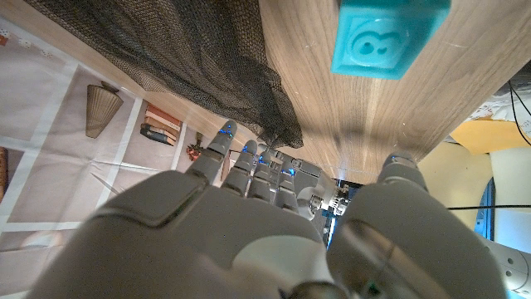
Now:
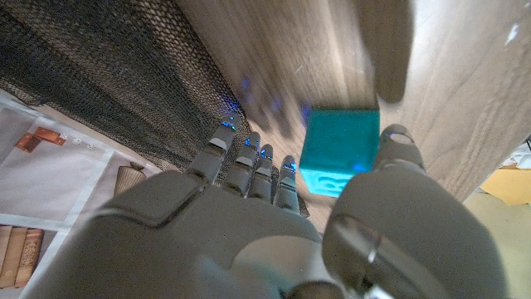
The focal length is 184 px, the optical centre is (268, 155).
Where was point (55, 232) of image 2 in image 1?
[21, 152]
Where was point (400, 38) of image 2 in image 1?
out of view
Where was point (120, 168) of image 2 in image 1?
[90, 87]
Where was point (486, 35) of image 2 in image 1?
out of view
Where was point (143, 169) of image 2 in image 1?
[118, 91]
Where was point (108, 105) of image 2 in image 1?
out of view
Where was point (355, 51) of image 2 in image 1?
out of view
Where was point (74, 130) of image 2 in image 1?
[19, 28]
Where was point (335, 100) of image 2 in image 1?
out of view
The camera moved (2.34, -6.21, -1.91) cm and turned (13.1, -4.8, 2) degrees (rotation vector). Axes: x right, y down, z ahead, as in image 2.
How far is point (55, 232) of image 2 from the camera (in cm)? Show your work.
In image 1: (21, 152)
Lens distortion: small, but non-square pixels can throw off triangulation
Depth by eye ≈ 42.3 cm
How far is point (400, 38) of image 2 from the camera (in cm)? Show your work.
In image 1: out of view, so can't triangulate
Depth by eye ≈ 9.6 cm
